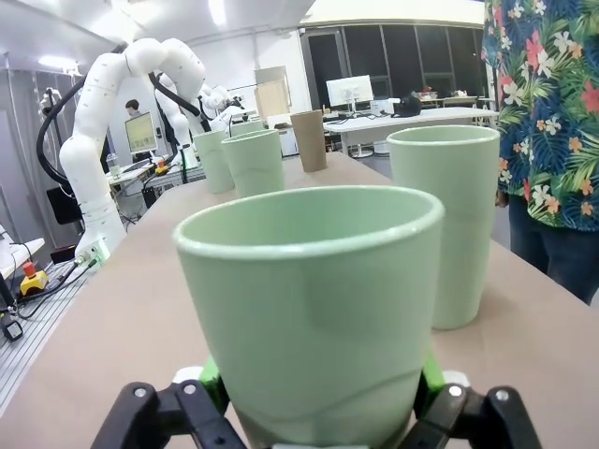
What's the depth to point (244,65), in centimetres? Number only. 509.9
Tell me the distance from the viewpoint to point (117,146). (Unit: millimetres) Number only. 3559
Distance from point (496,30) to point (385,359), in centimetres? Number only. 81.6
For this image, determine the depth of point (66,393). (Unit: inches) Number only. 10.2
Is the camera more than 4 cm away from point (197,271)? yep
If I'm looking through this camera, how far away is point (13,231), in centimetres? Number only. 302.3
